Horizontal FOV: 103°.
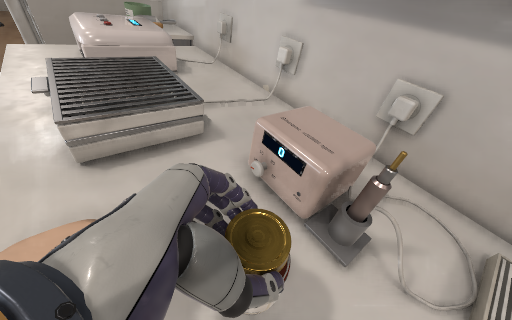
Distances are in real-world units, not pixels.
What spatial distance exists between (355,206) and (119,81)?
1.530 ft

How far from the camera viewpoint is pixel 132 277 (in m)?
0.06

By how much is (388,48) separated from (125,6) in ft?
3.90

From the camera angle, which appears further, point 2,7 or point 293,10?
point 2,7

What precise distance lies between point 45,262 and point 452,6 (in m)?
0.54

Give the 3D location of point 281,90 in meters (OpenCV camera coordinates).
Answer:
(0.082, -0.224, 0.662)

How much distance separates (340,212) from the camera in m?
0.27

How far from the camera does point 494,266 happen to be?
0.29m

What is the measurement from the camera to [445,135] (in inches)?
14.87

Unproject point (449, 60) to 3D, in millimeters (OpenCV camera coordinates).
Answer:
(326, -168, 345)

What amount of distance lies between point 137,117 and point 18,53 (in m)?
0.64

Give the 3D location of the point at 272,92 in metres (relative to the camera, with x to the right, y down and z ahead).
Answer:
(0.051, -0.211, 0.640)

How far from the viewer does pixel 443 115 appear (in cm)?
37.2

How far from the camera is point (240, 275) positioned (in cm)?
10.5

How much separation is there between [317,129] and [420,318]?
26.4cm

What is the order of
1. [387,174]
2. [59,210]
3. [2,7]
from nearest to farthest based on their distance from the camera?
[387,174] < [59,210] < [2,7]

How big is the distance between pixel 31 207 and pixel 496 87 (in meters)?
0.68

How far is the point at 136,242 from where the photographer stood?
7.0cm

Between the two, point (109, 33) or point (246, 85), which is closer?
point (109, 33)

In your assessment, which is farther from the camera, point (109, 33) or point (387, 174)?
point (109, 33)

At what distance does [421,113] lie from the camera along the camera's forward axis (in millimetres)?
389

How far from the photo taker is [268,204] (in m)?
0.33

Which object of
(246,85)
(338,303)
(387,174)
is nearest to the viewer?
(387,174)
